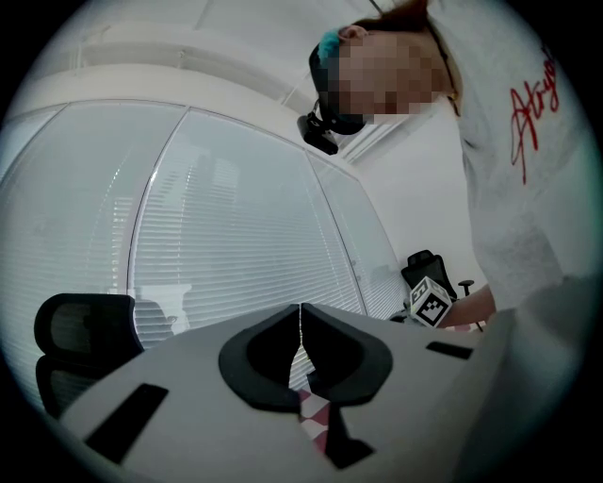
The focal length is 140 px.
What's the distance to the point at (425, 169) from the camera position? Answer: 145.9 centimetres
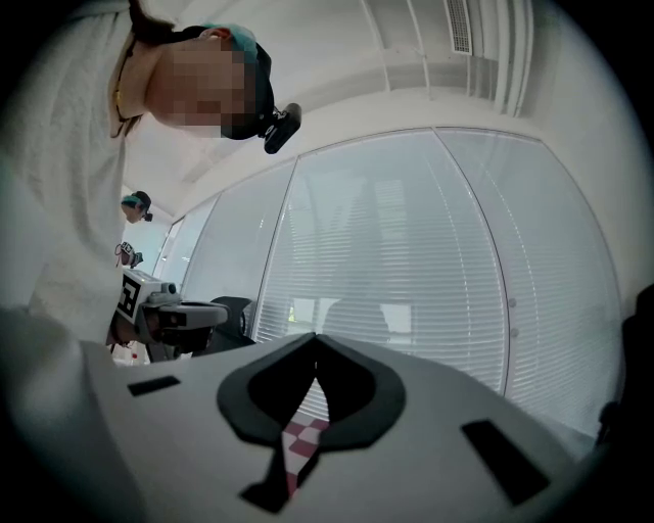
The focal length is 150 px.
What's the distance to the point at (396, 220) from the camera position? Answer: 65.9 centimetres
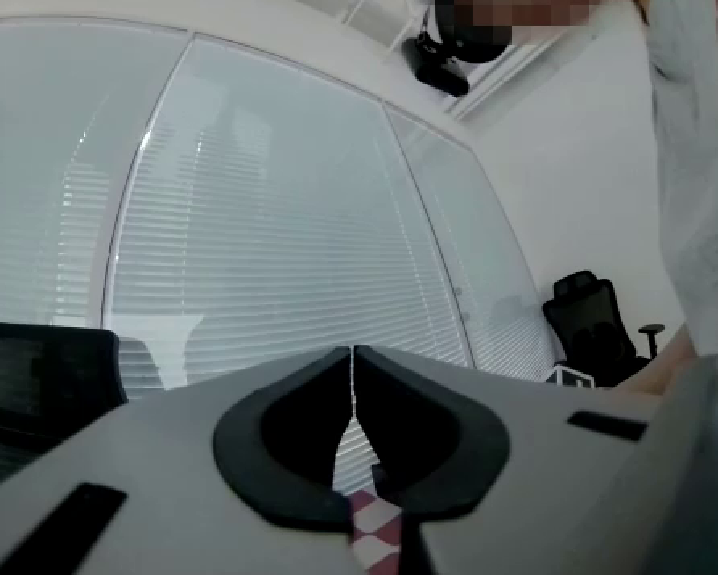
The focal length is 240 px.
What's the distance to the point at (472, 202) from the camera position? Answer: 141.9 centimetres
